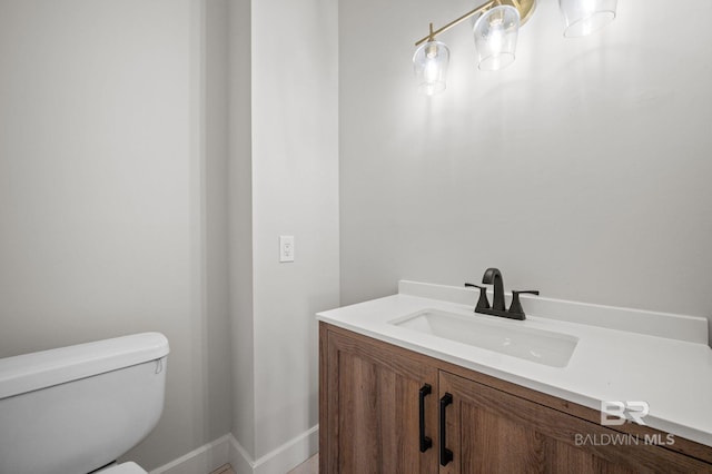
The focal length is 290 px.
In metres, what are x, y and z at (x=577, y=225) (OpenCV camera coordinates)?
(0.71, -0.04, 0.94)

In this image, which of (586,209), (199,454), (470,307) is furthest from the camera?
(199,454)

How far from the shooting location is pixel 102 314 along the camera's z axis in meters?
1.14

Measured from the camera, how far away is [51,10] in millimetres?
1043

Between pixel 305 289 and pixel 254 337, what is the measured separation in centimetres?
34

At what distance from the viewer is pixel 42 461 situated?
2.62 feet

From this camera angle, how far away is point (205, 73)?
4.62ft

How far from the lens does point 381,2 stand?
1.47m

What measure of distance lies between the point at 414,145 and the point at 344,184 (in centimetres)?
47

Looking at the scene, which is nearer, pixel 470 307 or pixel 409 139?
pixel 470 307

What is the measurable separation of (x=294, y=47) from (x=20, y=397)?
5.38 ft

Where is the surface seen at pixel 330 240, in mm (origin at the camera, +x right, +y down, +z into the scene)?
(-141, 22, 1652)

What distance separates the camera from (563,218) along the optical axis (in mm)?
969

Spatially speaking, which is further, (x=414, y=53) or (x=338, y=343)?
(x=414, y=53)

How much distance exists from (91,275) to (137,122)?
636 mm

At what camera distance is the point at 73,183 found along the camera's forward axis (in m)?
1.09

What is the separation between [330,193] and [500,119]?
0.90 metres

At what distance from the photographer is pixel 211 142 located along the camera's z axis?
143 centimetres

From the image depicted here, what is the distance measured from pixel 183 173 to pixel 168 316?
645 mm

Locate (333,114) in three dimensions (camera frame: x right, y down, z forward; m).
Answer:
(-0.13, -0.70, 1.67)

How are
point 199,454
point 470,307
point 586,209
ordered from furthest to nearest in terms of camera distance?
1. point 199,454
2. point 470,307
3. point 586,209

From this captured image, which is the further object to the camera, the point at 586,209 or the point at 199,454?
the point at 199,454

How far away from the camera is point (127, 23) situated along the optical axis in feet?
3.94
